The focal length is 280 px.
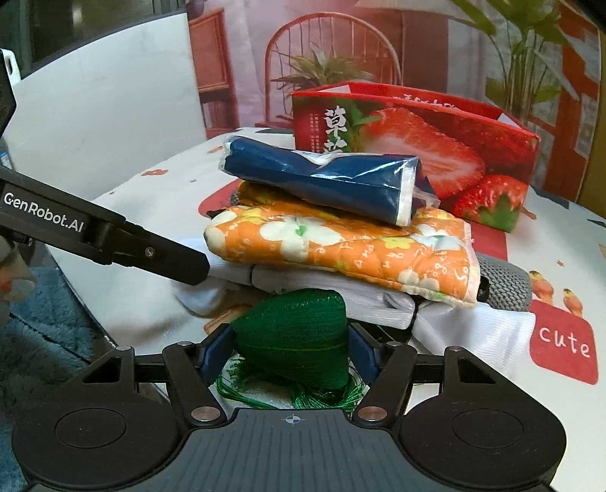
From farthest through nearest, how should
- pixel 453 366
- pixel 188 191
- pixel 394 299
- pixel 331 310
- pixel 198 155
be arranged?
pixel 198 155
pixel 188 191
pixel 394 299
pixel 331 310
pixel 453 366

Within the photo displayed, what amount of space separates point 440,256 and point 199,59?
1086mm

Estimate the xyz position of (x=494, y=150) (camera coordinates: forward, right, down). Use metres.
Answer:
(0.234, 0.223, -0.124)

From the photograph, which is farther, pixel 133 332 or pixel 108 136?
pixel 108 136

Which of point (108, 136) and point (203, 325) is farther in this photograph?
point (108, 136)

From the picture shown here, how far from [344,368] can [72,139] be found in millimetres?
1289

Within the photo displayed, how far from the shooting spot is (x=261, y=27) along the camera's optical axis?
24.55 inches

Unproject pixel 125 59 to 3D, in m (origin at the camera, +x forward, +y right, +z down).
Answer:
(0.806, -0.708, -0.869)

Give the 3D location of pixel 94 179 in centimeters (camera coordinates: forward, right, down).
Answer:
(96.1, -85.0, -36.2)

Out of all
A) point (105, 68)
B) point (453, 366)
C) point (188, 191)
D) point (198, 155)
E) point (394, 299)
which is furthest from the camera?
point (105, 68)

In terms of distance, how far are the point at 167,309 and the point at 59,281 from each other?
21.2 cm

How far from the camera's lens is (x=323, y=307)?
0.12m

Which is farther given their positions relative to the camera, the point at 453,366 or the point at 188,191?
the point at 188,191

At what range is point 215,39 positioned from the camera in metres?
0.72

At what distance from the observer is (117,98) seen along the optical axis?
0.88 meters

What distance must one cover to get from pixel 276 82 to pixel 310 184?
76.8cm

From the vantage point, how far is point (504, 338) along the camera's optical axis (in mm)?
128

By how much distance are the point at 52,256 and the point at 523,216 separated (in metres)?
0.71

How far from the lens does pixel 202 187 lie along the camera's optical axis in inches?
16.50

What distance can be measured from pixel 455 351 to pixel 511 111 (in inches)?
26.76

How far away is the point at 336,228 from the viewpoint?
15.7cm

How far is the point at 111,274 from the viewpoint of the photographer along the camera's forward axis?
0.27m

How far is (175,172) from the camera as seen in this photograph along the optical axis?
0.49 meters
